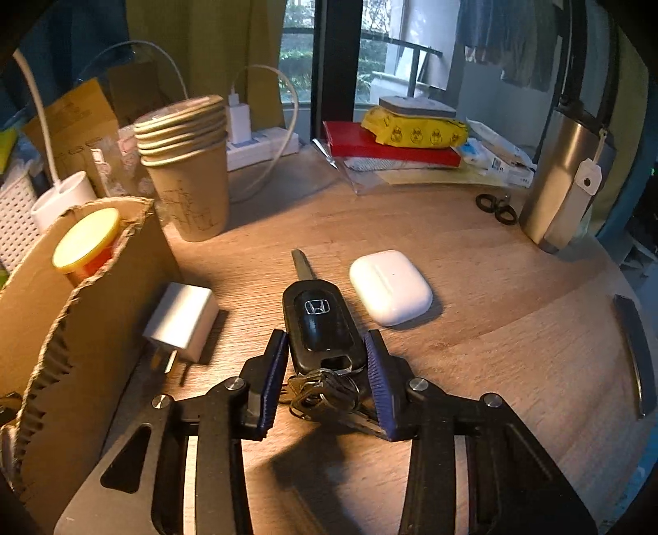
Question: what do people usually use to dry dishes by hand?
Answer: a dish towel

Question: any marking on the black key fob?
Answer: It has a silver Honda H logo on it.

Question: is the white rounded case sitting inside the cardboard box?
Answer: no, it's on the table

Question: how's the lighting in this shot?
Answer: dim, with warm light on the left

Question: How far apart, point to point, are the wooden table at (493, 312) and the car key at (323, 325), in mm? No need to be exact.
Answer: 134 millimetres

